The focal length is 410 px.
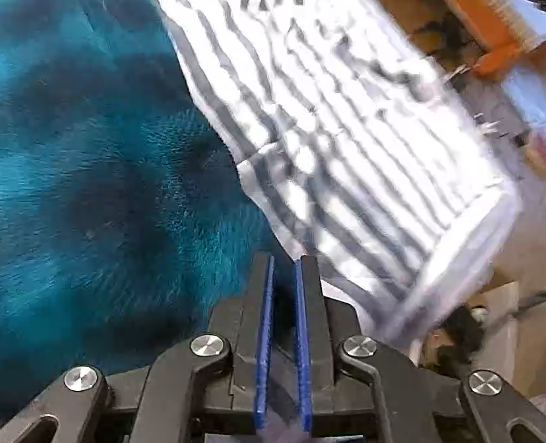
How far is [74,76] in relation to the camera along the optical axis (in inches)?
5.50

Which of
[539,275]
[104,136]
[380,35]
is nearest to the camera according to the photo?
[104,136]

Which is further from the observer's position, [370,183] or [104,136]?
[370,183]

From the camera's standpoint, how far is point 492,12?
4.107 feet

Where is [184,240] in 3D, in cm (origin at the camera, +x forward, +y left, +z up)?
(13.9, 3.1, -0.7)

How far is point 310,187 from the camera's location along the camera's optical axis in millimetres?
228

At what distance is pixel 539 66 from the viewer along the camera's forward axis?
2.08 meters

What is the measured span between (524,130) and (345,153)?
5.171 ft

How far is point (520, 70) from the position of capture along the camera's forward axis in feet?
5.84

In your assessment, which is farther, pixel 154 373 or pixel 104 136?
pixel 104 136

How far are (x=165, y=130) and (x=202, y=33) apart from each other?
11.8cm

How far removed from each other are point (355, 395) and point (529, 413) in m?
0.04

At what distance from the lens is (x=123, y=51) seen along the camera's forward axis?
15.5 centimetres

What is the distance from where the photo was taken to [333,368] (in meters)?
0.08

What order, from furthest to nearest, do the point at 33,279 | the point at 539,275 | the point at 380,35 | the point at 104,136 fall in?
1. the point at 539,275
2. the point at 380,35
3. the point at 104,136
4. the point at 33,279

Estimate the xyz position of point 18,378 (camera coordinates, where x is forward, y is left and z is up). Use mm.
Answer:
(100, 79, -52)

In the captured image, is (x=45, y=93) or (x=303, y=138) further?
(x=303, y=138)

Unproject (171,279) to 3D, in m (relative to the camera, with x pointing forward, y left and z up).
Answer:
(0.133, 0.034, -0.020)

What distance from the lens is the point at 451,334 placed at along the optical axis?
0.70 m

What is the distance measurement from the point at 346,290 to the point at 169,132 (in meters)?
0.12

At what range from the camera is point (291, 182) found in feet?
0.73

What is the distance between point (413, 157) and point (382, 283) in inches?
4.51
